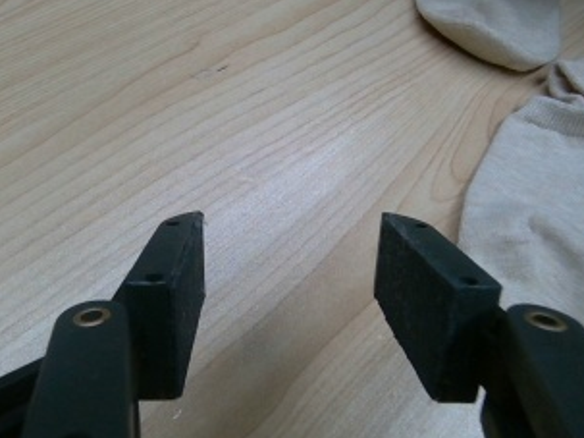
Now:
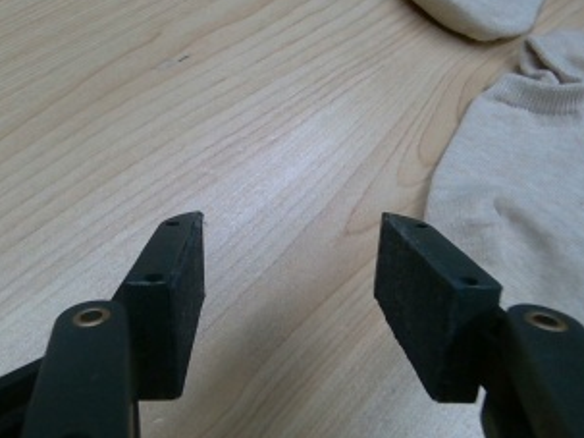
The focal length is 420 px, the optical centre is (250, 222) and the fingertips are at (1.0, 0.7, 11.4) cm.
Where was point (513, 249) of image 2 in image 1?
[547, 267]
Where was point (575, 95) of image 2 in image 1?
out of view
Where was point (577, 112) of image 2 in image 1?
out of view
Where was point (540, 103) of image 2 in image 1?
[571, 125]
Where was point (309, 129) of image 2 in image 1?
[345, 142]
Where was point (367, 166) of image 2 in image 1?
[401, 181]
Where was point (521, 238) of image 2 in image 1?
[554, 256]
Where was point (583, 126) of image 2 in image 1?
out of view
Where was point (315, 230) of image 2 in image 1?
[351, 241]
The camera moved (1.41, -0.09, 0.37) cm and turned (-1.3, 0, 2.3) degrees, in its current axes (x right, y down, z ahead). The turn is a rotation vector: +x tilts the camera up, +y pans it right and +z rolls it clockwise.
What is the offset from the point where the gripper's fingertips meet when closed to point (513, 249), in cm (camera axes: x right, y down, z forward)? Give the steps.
In image 1: (547, 267)
Lens distortion: small
With the camera's turn undone = (547, 267) rotated by (1.3, 0, -2.3) degrees = (548, 245)
Disparity in x = 548 - 513 = 35 px
Pixels from centre = 548 - 250 = 298 px
Depth = (focal length * move right - pixels from centre * move ahead) / disparity = (420 * 1.41 - 298 * 0.37) / 35 = (592.2 - 110.26) / 35 = 481.94 / 35 = 13.8 cm
Right of the camera = (x - centre x) * depth / focal length = (513 - 250) * 13.8 / 420 = 8.6 cm
Down from the camera = (y - centre y) * depth / focal length = (249 - 222) * 13.8 / 420 = 0.9 cm
Offset = (right, down, depth) - fingertips = (8.6, 0.9, 13.8) - (1.0, 0.7, 11.4) = (7.6, 0.2, 2.4) cm
Is that point where the fingertips would close? no
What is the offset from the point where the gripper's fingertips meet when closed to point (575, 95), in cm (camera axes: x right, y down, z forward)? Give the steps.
In image 1: out of view, so can't triangulate
Depth by eye ≈ 16.4 cm
Right of the camera = (x - centre x) * depth / focal length = (575 - 250) * 16.4 / 420 = 12.7 cm
Down from the camera = (y - centre y) * depth / focal length = (95 - 222) * 16.4 / 420 = -5.0 cm
Offset = (right, down, depth) - fingertips = (12.7, -5.0, 16.4) - (1.0, 0.7, 11.4) = (11.7, -5.7, 5.0) cm
Is that point where the fingertips would close? no
